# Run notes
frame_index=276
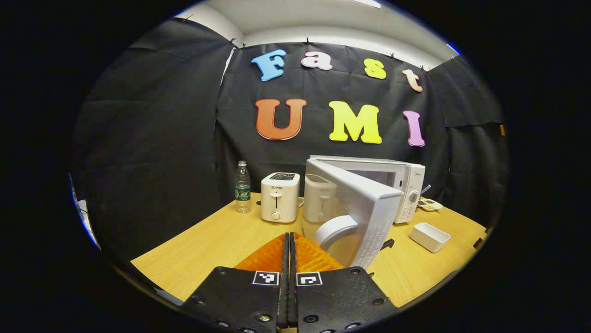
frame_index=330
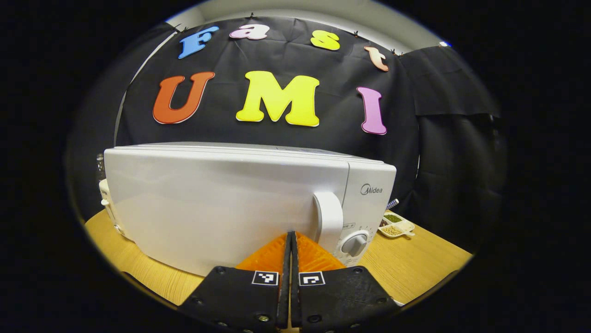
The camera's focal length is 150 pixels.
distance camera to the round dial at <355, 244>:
14.1 centimetres.
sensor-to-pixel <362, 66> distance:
59.2 centimetres.
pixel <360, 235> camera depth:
14.5 centimetres.
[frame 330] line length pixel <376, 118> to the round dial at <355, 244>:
69.8 centimetres.
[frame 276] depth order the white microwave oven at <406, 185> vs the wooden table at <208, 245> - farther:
The white microwave oven.
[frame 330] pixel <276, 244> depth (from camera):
11.4 centimetres.
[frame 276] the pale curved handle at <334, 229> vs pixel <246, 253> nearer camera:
The pale curved handle at <334, 229>.
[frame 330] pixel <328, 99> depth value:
59.4 centimetres.
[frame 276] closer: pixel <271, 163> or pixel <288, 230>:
Pixel <288, 230>.
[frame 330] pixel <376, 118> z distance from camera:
61.3 centimetres.
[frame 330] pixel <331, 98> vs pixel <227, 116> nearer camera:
Pixel <227, 116>.
